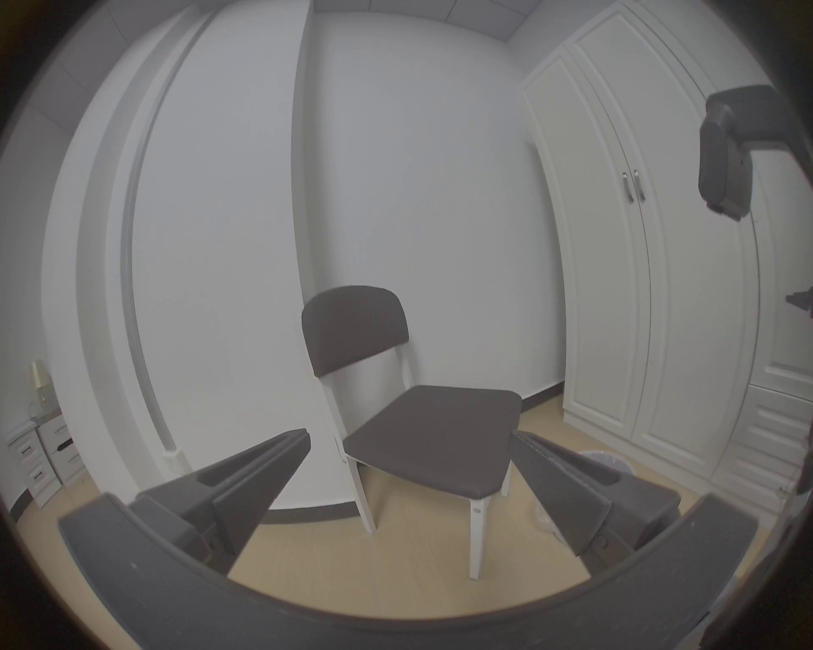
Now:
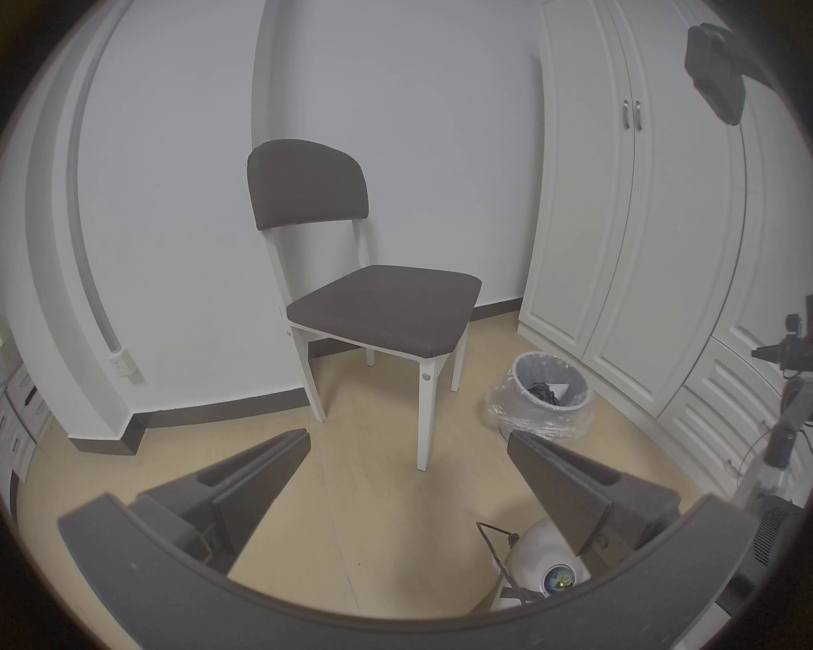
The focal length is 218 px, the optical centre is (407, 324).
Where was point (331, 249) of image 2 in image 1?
[376, 368]
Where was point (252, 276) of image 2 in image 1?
[308, 406]
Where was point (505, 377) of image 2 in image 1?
hidden
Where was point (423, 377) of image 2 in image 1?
[474, 511]
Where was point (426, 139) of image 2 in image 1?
[450, 255]
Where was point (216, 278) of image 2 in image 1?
[274, 405]
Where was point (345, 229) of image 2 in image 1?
[387, 348]
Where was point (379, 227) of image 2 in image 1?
[417, 343]
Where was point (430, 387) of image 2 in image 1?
[480, 517]
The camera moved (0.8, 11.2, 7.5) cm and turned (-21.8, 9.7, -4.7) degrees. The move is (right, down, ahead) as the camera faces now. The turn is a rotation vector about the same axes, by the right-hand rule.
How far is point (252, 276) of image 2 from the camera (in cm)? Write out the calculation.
Same point in image 1: (308, 406)
Lens distortion: too large to triangulate
Depth by eye ~ 49.0 cm
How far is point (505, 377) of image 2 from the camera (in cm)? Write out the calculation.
Same point in image 1: hidden, so can't triangulate
Depth by eye ~ 57.4 cm
